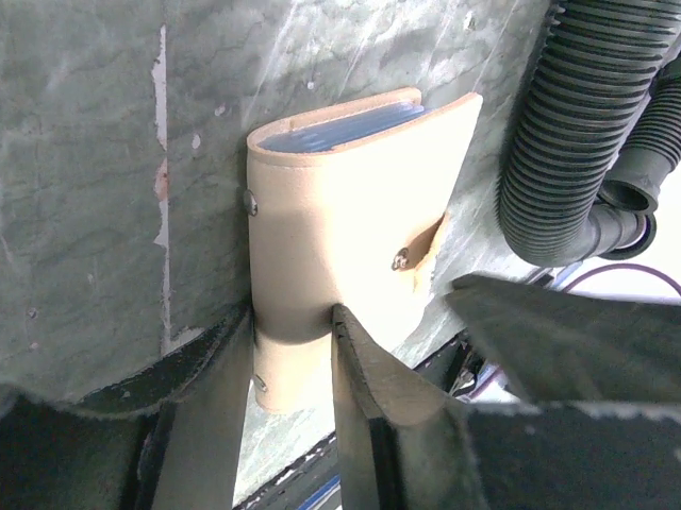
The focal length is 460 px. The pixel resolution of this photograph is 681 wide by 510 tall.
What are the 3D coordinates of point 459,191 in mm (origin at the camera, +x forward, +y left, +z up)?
(232, -58, 31)

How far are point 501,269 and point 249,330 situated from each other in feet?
0.924

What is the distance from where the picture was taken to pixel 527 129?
227 mm

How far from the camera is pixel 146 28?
84 millimetres

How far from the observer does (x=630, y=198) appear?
432 mm

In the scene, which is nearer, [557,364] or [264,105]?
[264,105]

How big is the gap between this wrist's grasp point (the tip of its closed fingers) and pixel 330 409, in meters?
0.125

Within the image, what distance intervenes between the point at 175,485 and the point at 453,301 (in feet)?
0.355

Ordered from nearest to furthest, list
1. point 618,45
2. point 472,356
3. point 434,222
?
point 434,222
point 618,45
point 472,356

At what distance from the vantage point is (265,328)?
0.472 ft

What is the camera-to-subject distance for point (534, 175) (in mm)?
235

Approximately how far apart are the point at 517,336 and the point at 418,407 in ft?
0.258

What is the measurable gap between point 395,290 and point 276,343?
48 mm

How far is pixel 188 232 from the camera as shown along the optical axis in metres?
0.116

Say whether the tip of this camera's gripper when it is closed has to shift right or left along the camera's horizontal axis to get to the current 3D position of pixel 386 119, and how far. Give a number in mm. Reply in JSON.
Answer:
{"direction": "right", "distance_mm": 30}

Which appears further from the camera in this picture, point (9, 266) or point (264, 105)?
point (264, 105)

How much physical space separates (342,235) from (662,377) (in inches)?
3.55

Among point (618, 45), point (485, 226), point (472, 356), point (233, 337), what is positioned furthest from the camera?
point (472, 356)

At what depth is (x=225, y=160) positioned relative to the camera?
113 millimetres

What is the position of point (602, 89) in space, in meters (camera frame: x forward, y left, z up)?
(0.199, -0.110, 0.070)

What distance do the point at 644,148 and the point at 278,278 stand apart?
414 mm

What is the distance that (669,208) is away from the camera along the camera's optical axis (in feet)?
1.891

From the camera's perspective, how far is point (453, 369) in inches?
16.17

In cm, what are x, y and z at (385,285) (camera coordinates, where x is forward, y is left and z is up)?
(16.0, -1.5, -1.0)

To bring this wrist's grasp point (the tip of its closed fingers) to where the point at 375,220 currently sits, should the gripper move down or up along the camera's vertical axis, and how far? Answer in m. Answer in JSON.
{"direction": "up", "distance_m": 0.028}

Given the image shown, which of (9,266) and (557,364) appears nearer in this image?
(9,266)

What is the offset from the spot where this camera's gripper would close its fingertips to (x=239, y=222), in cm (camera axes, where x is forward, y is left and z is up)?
(-2.1, 1.2, 2.8)
